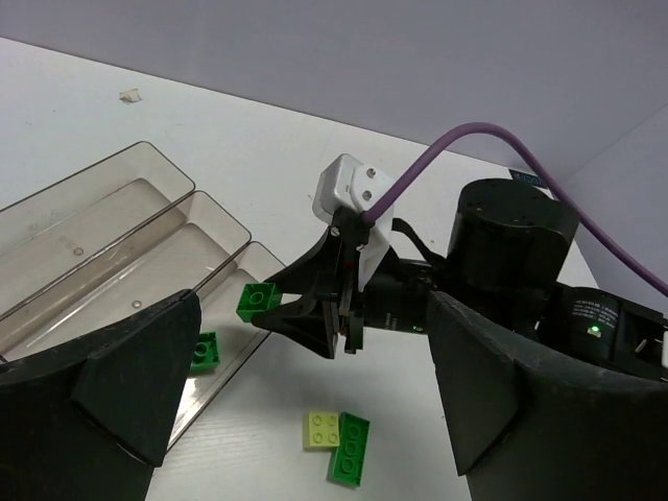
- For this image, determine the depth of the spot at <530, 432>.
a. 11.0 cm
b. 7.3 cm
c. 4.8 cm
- b
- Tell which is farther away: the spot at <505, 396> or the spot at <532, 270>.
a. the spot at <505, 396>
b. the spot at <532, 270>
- b
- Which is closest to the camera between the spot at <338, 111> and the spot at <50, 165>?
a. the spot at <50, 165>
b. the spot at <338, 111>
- a
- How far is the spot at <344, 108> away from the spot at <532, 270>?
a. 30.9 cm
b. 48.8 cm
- b
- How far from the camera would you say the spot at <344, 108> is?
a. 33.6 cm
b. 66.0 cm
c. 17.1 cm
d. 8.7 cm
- b
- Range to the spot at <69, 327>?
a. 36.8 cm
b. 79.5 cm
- a
